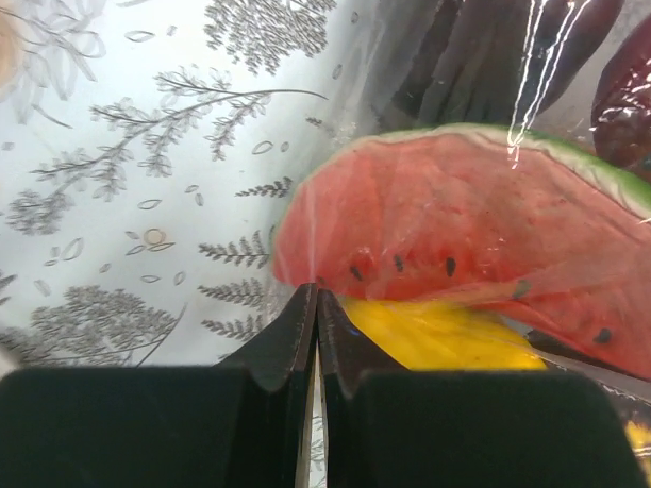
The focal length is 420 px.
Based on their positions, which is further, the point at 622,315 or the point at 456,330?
the point at 456,330

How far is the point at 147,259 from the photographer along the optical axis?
17.6cm

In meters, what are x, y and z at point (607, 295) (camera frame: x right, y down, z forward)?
(0.071, 0.013, 0.105)

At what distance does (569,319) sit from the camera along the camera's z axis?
0.370 feet

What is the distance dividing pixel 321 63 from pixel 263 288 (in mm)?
101

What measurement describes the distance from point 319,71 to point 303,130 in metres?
0.024

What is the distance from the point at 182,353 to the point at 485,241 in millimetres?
146

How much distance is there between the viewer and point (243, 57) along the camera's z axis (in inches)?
6.29

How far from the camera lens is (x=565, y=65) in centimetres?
11.0

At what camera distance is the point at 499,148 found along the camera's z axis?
0.368 feet

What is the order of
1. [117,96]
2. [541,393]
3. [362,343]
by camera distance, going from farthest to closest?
[117,96]
[362,343]
[541,393]

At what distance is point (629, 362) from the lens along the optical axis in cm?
10.8

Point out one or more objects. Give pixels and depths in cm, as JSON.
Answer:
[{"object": "watermelon slice", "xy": [467, 226], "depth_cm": 12.1}]

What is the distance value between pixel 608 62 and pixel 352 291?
3.88 inches

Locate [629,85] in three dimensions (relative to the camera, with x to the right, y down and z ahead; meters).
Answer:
(0.077, -0.040, 0.105)

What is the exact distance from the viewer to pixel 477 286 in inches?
4.93

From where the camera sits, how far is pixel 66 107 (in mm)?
150
